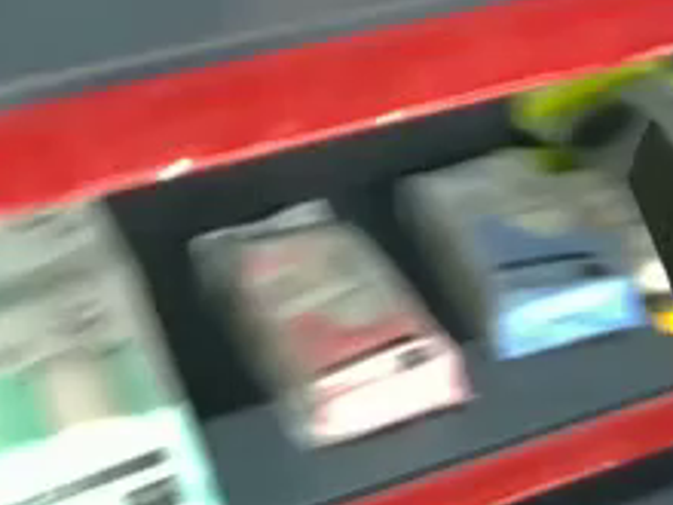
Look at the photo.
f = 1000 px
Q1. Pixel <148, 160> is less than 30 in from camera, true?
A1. yes

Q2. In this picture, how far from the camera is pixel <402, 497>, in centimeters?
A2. About 74.0 cm.

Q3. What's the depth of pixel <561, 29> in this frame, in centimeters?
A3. Roughly 44.5 cm from the viewpoint.

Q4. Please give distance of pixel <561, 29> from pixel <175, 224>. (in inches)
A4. Around 19.3 in, point to point.

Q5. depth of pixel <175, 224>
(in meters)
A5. Looks like 0.867 m.

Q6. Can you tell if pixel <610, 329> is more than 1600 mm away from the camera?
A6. no

